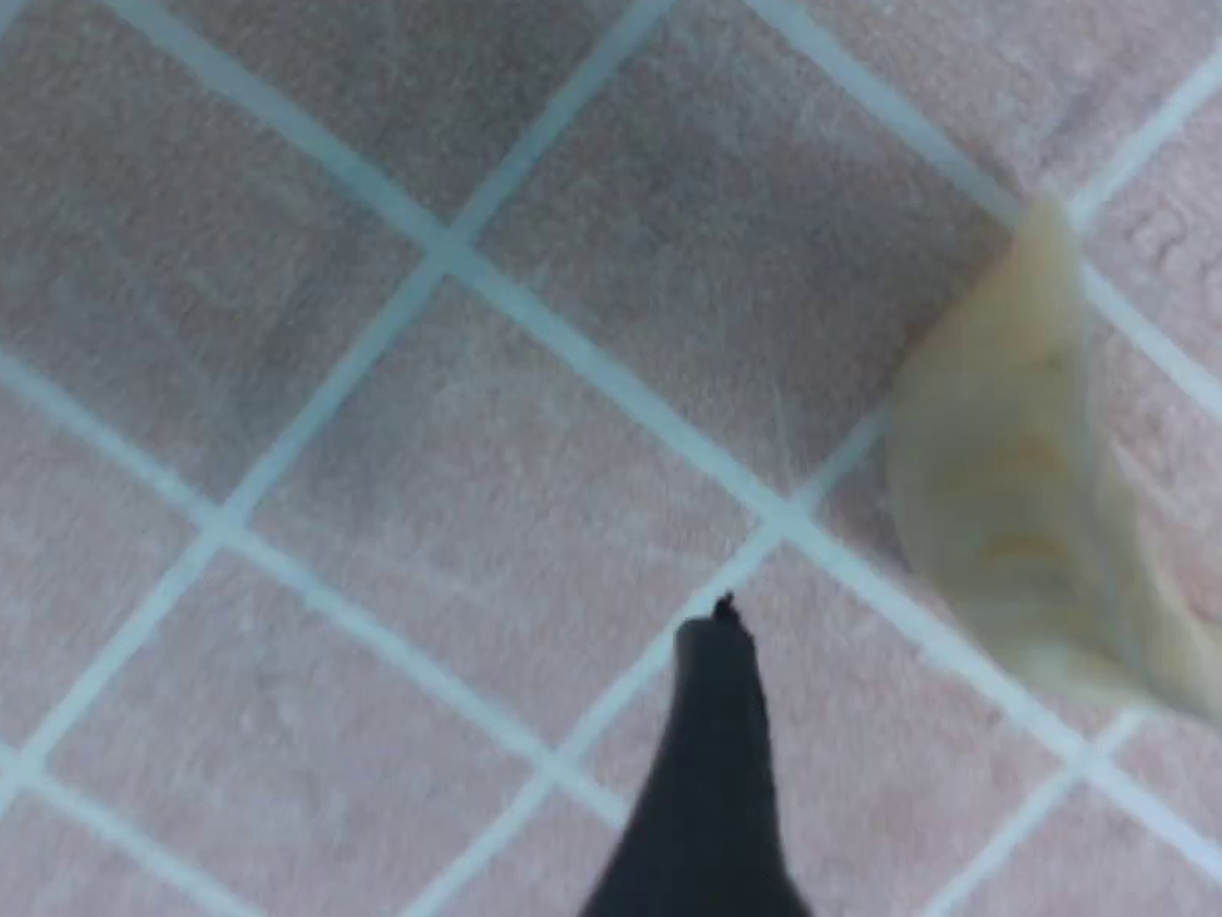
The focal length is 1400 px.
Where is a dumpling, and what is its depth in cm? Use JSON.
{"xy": [1031, 500], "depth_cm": 15.6}
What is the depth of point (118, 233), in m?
0.149
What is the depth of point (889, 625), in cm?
16.3
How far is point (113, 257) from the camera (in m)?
0.150
